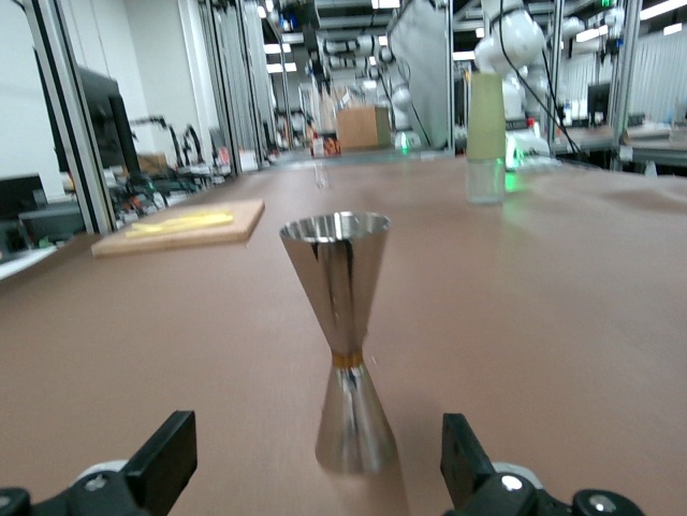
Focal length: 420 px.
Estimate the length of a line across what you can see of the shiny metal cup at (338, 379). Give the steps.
Real size ≈ 12.5 cm
Edge pixels: (334, 213), (341, 471)
Size in the image = √((341 − 334)² + (471 − 213)²) = 258 px
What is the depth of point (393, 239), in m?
0.601
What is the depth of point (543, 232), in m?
0.566
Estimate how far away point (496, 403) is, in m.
0.235
